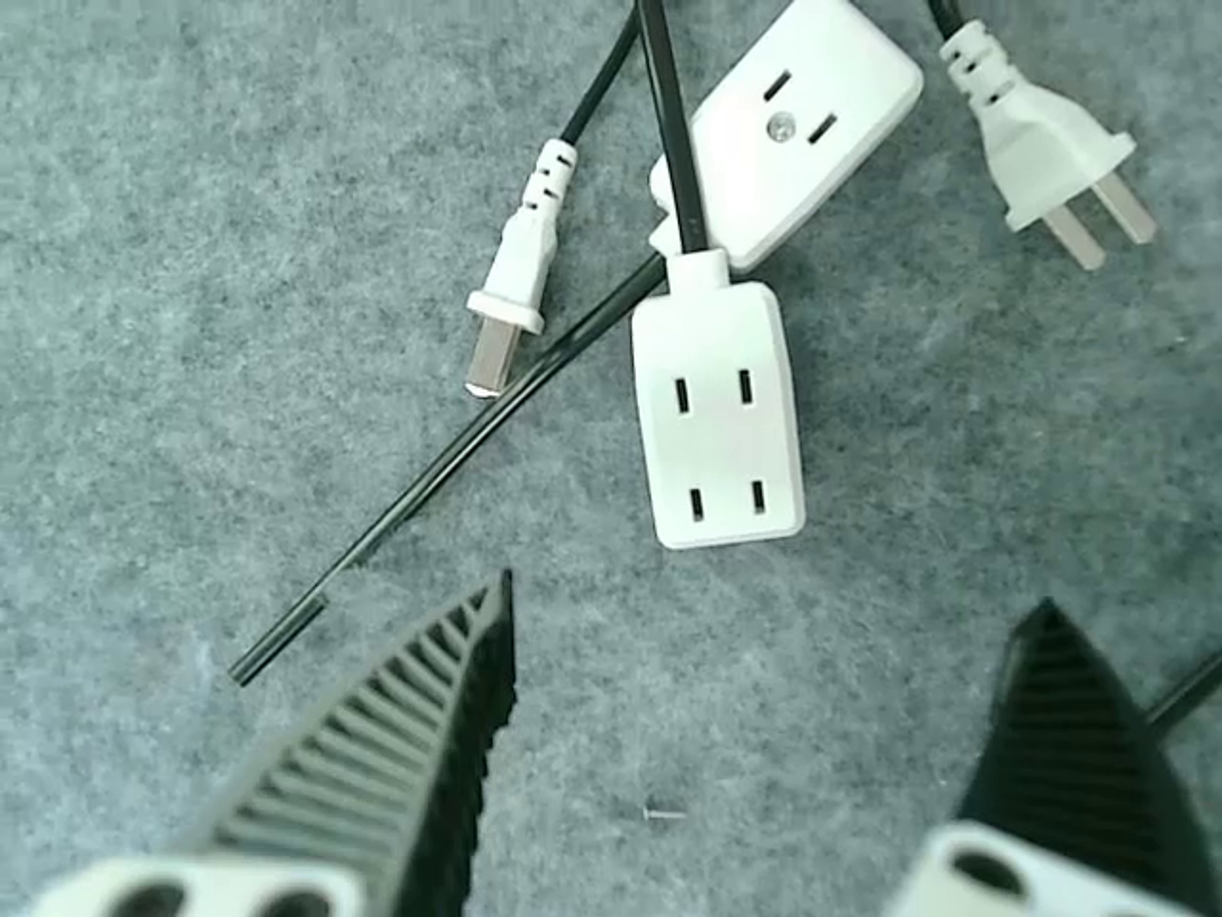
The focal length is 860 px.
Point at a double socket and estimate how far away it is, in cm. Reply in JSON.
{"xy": [716, 415], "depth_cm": 16.3}
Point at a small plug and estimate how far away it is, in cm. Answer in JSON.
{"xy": [512, 316], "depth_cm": 17.4}
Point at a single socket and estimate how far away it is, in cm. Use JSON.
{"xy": [793, 125], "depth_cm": 16.5}
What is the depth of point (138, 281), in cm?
19.7
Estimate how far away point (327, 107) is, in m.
0.192
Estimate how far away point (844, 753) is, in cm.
18.8
